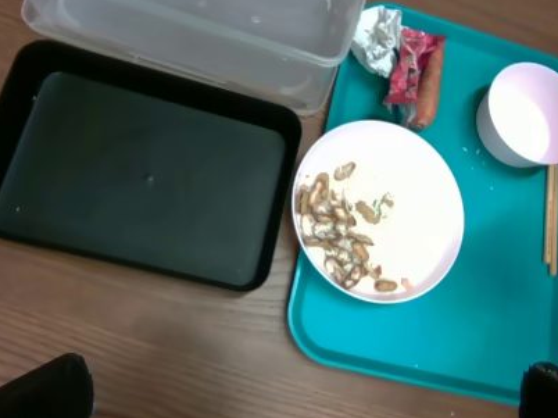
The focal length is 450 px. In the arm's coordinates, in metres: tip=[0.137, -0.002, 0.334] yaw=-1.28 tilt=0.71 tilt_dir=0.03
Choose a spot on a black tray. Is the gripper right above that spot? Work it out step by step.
Black tray: pixel (132, 164)
Spot straight below the gripper: (228, 337)
Gap right in the image ~ -0.100 m
Gap up in the image ~ 0.164 m
Image right, in the arm's axes = (cos(yaw), sin(yaw)) = (cos(-1.28), sin(-1.28)) = (0.287, -0.958)
Image up, in the arm's axes = (-sin(yaw), cos(yaw)) = (0.958, 0.287)
Move = gap right * image right + gap up * image up = -0.100 * (0.287, -0.958) + 0.164 * (0.958, 0.287) = (0.128, 0.143) m
Target = tip + move = (0.137, -0.002) + (0.128, 0.143) = (0.265, 0.141) m
Length of the move = sqrt(0.128**2 + 0.143**2) = 0.192 m
Lined up (within 0.02 m)? 0.192 >= 0.02, so no
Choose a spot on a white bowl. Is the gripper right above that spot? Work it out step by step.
White bowl: pixel (404, 170)
Spot straight below the gripper: (228, 337)
Gap right in the image ~ 0.175 m
Gap up in the image ~ 0.172 m
Image right, in the arm's axes = (cos(yaw), sin(yaw)) = (cos(-1.28), sin(-1.28)) = (0.287, -0.958)
Image up, in the arm's axes = (-sin(yaw), cos(yaw)) = (0.958, 0.287)
Move = gap right * image right + gap up * image up = 0.175 * (0.287, -0.958) + 0.172 * (0.958, 0.287) = (0.215, -0.118) m
Target = tip + move = (0.137, -0.002) + (0.215, -0.118) = (0.352, -0.120) m
Length of the move = sqrt(0.215**2 + (-0.118)**2) = 0.245 m
Lined up (within 0.02 m)? 0.245 >= 0.02, so no
